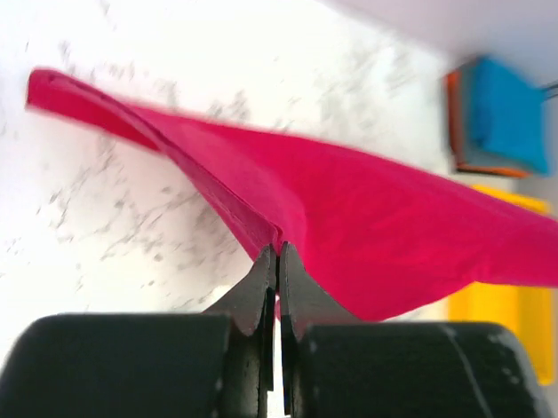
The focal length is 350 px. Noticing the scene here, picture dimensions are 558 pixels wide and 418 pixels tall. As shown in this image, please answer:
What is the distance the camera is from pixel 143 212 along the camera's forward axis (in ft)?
1.51

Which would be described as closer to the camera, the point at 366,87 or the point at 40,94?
the point at 40,94

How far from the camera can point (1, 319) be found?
1.268ft

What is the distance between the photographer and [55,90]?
16.50 inches

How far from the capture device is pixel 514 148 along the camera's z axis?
69.3 cm

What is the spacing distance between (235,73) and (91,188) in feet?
0.89

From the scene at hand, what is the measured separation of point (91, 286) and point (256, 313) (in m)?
0.42

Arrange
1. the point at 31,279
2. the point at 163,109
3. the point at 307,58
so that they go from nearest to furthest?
the point at 31,279 < the point at 163,109 < the point at 307,58

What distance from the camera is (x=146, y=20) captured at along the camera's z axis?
491 mm

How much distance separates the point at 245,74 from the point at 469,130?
462 millimetres

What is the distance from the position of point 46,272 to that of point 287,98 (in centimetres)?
42.1

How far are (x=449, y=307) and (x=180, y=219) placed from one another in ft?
1.75

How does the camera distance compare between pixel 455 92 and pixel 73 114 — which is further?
pixel 455 92

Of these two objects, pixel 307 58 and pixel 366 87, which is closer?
pixel 307 58

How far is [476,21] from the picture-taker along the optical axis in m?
0.64

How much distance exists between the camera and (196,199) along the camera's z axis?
493mm

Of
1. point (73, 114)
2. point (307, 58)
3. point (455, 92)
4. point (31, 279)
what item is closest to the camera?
point (31, 279)

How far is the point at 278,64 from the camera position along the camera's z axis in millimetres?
574

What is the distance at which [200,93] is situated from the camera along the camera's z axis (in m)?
0.51

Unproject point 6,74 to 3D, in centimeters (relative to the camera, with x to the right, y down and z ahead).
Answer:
(-32.5, -16.1, 41.5)

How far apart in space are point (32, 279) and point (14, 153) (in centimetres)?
15.1

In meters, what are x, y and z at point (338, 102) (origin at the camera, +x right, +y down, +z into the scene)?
(0.107, -0.189, 0.618)

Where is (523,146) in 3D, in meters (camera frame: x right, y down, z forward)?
(0.507, -0.129, 0.708)
